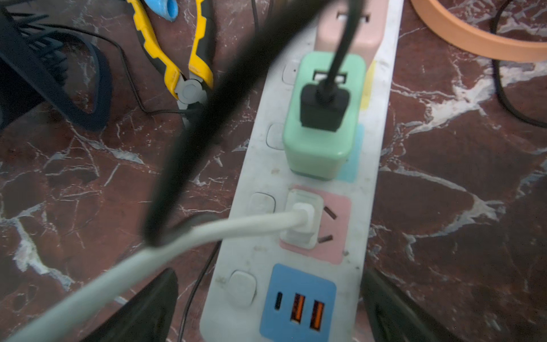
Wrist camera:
fingers to the mint-green cube adapter how far
Answer in a sentence.
Answer: Distance is 65 mm.
The gripper should point straight at the power strip. How far must it move in each in-plane direction? Answer in a sentence.
Answer: Jog 10 mm left and 17 mm down.
Shift needed to aim at the white plug, excluding any forward motion? Answer in a sentence.
Answer: Correction is 17 mm right and 11 mm up.
how far away is the white plug from the camera in this shot
Tell me briefly.
Answer: About 104 mm.
